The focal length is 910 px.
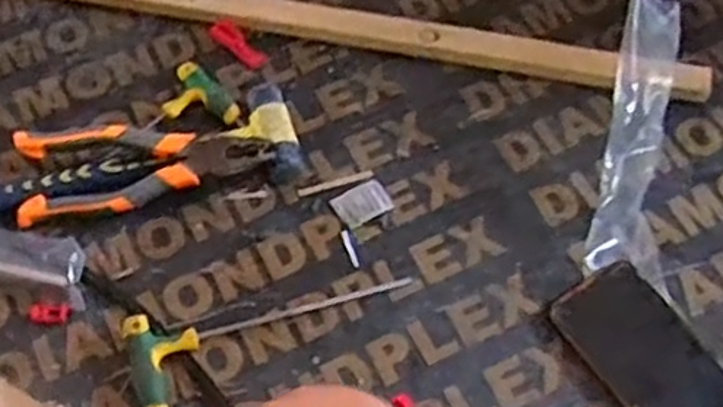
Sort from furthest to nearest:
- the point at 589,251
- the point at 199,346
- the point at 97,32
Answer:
the point at 97,32 → the point at 589,251 → the point at 199,346

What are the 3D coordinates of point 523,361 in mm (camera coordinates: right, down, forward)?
(115, 112, 656)

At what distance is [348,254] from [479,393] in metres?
0.139

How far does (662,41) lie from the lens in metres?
0.680

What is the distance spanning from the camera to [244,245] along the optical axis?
0.687 m

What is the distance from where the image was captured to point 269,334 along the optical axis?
65.3cm

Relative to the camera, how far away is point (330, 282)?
67.7 centimetres

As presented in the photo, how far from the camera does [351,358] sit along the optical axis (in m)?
0.650

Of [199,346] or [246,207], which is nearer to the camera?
[199,346]

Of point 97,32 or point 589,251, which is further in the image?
point 97,32

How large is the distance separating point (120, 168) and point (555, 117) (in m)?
0.354

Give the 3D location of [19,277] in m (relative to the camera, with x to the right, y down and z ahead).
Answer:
(-0.248, 0.054, 0.646)

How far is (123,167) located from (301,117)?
15.0cm

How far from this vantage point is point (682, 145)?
2.465ft

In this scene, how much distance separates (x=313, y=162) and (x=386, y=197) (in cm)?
6.6

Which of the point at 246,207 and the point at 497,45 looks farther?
the point at 497,45

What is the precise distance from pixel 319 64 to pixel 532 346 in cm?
29.3

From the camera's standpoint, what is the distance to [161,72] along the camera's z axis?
29.81 inches

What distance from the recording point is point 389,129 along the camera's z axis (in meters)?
0.747

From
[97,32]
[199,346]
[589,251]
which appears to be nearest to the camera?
[199,346]

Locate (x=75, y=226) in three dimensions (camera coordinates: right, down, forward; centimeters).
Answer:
(-21.8, 1.8, 68.0)

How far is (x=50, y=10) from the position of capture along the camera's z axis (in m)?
0.774

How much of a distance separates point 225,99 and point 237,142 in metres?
0.063
